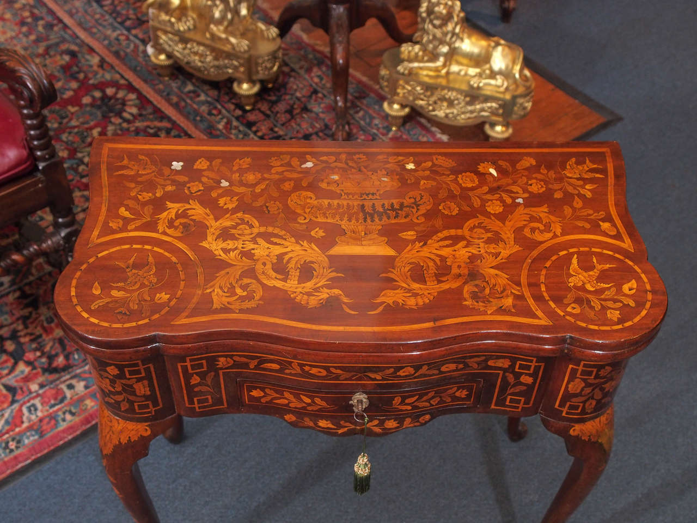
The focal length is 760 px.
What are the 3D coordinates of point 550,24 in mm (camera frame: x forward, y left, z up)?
(2984, -790, 929)

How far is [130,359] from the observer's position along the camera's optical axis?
1167mm

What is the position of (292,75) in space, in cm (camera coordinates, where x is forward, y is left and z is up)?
(265, 19, 64)

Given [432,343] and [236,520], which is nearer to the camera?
[432,343]

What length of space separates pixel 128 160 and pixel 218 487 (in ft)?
2.44

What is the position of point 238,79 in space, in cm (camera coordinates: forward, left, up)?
(252, 36, 60)

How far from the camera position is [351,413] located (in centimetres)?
130

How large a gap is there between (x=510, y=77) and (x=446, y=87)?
194 millimetres

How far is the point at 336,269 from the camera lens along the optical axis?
1.26 meters

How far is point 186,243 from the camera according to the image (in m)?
1.29

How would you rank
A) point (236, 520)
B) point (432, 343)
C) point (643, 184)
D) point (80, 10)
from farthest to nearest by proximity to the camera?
1. point (80, 10)
2. point (643, 184)
3. point (236, 520)
4. point (432, 343)

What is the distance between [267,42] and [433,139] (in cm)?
62

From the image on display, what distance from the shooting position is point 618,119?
2.60m

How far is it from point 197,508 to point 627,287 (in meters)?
1.01

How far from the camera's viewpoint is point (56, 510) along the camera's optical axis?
1.63m

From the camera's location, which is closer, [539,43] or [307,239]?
[307,239]

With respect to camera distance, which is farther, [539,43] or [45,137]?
[539,43]

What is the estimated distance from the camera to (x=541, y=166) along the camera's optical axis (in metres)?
1.45

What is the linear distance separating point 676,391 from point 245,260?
3.98 ft

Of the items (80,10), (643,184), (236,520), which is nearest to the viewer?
(236,520)

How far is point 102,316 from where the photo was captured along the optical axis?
1.17 m

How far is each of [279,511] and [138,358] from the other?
65 centimetres

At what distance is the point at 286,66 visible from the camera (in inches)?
106
